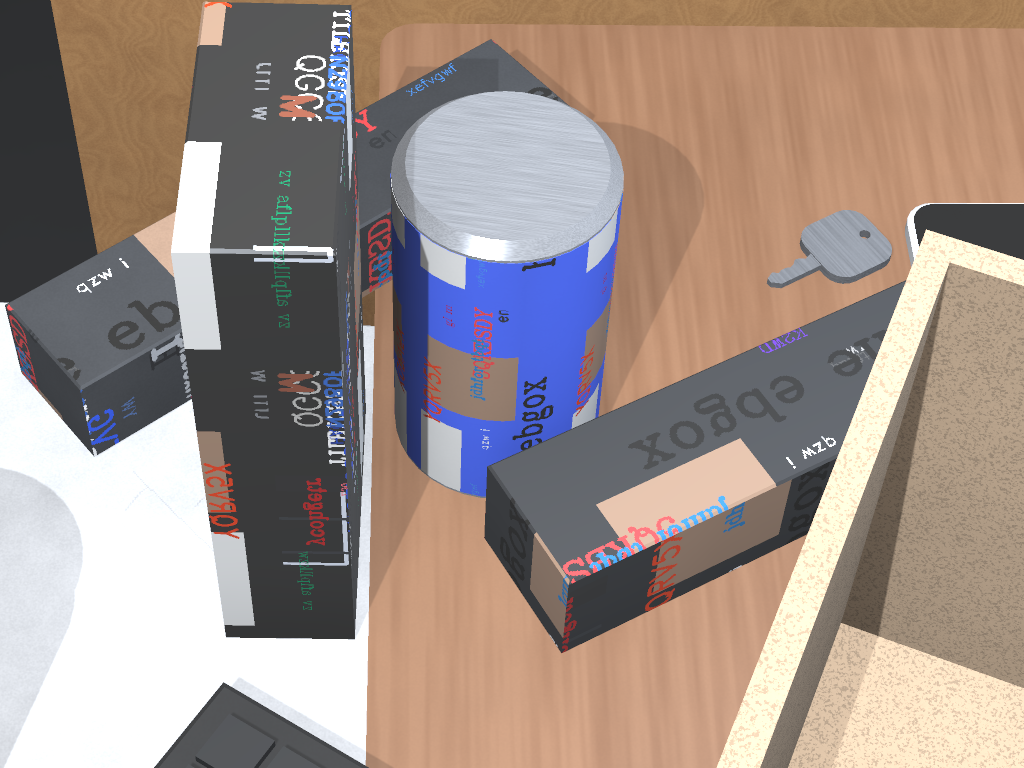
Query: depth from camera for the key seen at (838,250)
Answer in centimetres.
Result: 73.2 centimeters
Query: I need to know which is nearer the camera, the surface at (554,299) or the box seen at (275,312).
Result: The box seen at (275,312)
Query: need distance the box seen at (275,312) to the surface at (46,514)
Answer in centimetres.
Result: 18.1 centimeters
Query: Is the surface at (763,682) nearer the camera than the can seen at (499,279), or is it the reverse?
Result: The surface at (763,682)
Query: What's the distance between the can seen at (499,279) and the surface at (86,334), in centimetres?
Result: 15.2 centimeters
